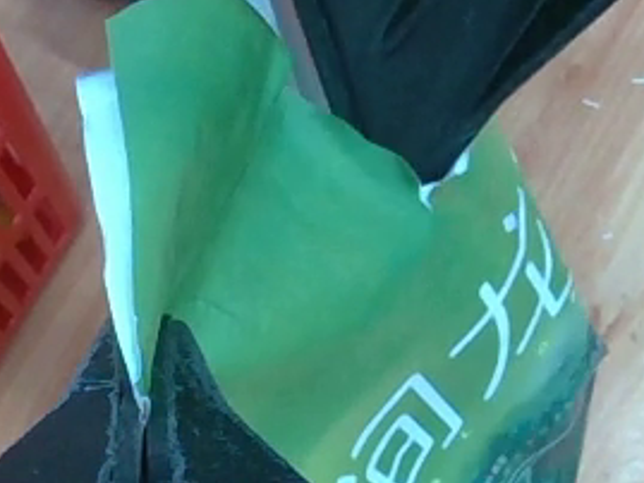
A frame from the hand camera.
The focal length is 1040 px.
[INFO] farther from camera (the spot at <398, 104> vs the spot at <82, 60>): the spot at <82, 60>
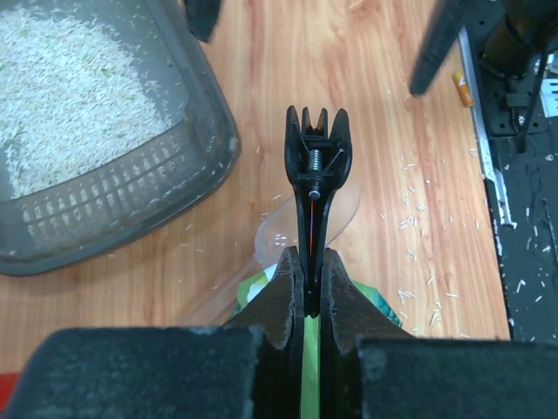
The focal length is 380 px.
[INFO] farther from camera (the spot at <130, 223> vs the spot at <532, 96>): the spot at <532, 96>
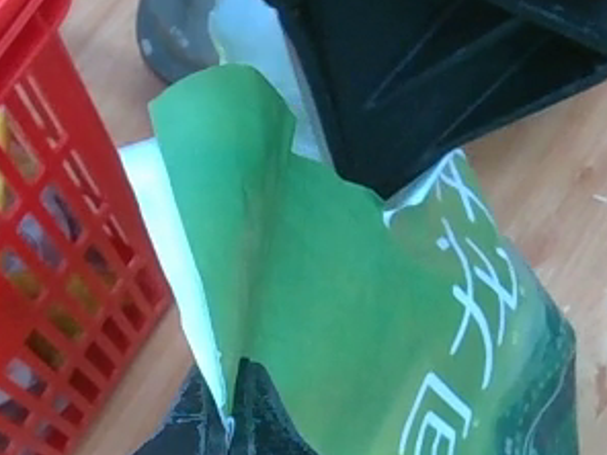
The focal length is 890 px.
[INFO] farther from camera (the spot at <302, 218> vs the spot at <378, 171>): the spot at <378, 171>
